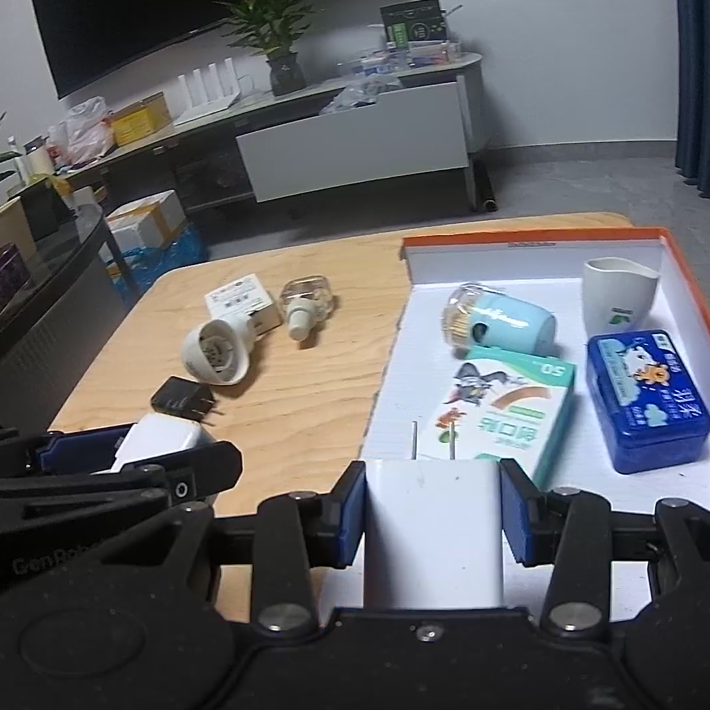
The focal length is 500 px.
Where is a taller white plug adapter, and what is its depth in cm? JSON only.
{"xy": [431, 530], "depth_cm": 12.1}
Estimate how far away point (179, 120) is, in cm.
140.2
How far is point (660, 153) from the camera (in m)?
1.58
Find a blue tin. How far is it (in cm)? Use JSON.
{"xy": [648, 409], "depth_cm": 25.5}
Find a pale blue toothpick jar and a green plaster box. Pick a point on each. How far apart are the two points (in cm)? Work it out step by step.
Pale blue toothpick jar: pixel (497, 322), depth ≈ 32.4 cm
Green plaster box: pixel (510, 413), depth ≈ 27.4 cm
Gap across the image ≈ 5.3 cm
Depth gap = 32.4 - 27.4 = 5.0 cm
Distance = √(gap across the image² + depth gap²) = √(5.3² + 5.0²) = 7.3 cm
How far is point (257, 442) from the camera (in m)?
0.33
